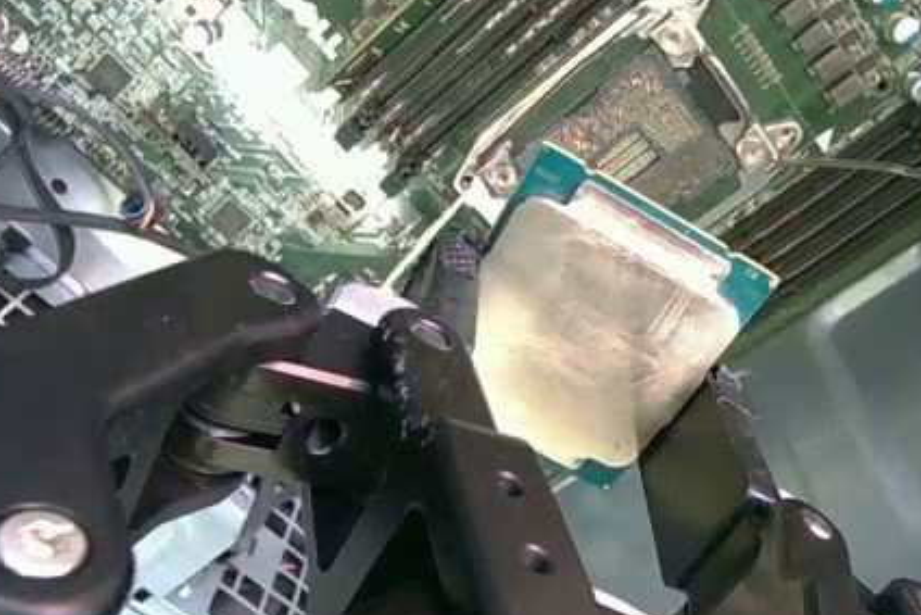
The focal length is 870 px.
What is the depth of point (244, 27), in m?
0.27
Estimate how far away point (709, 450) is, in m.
0.14
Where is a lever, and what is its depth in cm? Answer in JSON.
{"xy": [874, 164], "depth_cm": 29.0}
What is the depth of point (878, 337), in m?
0.29
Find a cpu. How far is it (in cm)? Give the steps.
Position in the image: (602, 316)
Endpoints: (480, 257), (696, 387)
Size in the image = √((696 - 480)² + (387 - 257)²) = 252 px
Physical size ≈ 4.3 cm
Distance = focal length × physical size / size in the image = 870 × 4.3 / 252 = 14.8 cm
